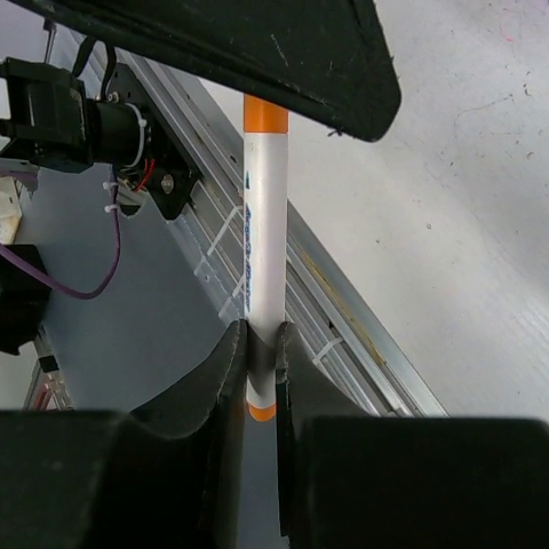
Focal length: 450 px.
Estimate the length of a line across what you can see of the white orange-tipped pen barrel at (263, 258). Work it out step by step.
Actual span ≈ 1.2 cm
Edge pixels: (245, 258), (285, 258)
Span in the image = 285 - 245 = 40 px
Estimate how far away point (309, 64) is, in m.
0.093
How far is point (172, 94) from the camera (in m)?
0.457
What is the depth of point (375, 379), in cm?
31.9
